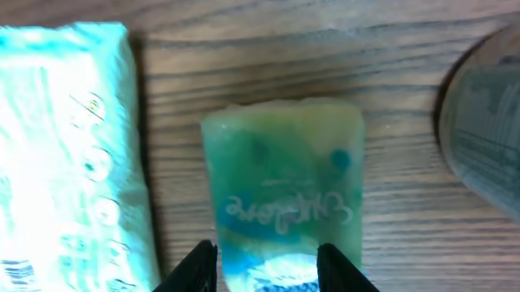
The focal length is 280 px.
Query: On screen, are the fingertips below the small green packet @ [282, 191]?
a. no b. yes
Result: b.
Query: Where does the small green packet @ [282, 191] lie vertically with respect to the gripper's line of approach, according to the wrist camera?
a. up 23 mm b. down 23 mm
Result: a.
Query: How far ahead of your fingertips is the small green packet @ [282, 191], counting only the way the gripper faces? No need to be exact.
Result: 6 mm
